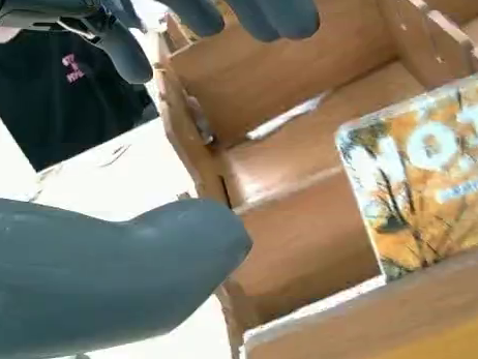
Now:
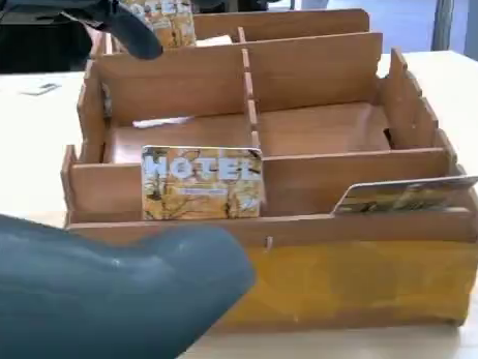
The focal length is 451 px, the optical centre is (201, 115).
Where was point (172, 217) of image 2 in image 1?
[441, 255]
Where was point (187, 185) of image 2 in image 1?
[456, 178]
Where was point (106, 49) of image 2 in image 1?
[171, 48]
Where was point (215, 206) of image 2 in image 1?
out of view
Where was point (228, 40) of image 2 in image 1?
out of view
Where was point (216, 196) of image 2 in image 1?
out of view
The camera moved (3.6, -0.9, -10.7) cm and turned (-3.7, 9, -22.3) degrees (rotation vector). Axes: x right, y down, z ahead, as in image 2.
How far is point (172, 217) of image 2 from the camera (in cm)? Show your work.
In image 1: (441, 255)
Lens distortion: small
With the camera's turn undone = (441, 255) rotated by (3.7, -9, 22.3) degrees = (296, 278)
Disparity in x = 296 - 172 = 124 px
Pixels from centre = 296 - 201 = 95 px
Depth = (focal length * move right - pixels from centre * move ahead) / disparity = (451 * 3.6 - 95 * (-10.7)) / 124 = (1623.6 - (-1016.5)) / 124 = 2640.1 / 124 = 21.3 cm
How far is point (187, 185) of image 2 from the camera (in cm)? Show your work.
In image 1: (456, 178)
Lens distortion: small
With the camera's turn undone = (456, 178) rotated by (3.7, -9, 22.3) degrees = (335, 218)
Disparity in x = 335 - 187 = 148 px
Pixels from centre = 335 - 201 = 134 px
Depth = (focal length * move right - pixels from centre * move ahead) / disparity = (451 * 3.6 - 134 * (-10.7)) / 148 = (1623.6 - (-1433.8)) / 148 = 3057.4 / 148 = 20.7 cm
